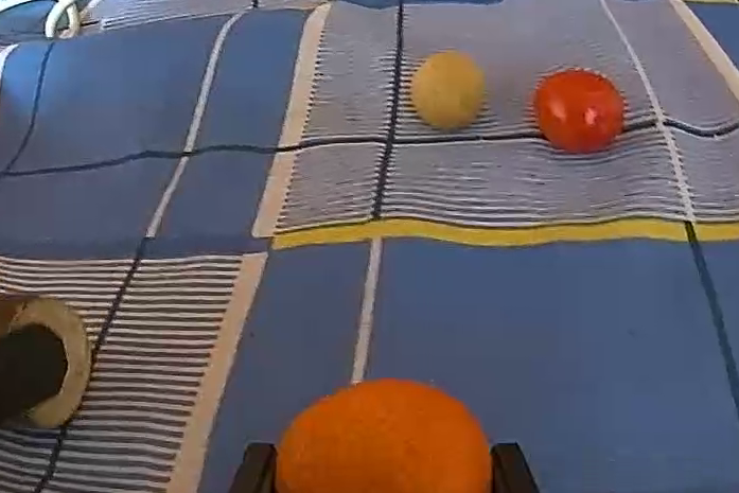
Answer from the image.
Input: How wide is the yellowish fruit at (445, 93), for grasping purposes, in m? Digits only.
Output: 0.025
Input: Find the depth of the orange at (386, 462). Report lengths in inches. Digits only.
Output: 3.9
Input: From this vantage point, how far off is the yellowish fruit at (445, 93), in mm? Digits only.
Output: 213
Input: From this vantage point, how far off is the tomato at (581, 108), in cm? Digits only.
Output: 19.3
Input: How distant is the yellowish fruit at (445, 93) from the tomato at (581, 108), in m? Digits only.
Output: 0.047
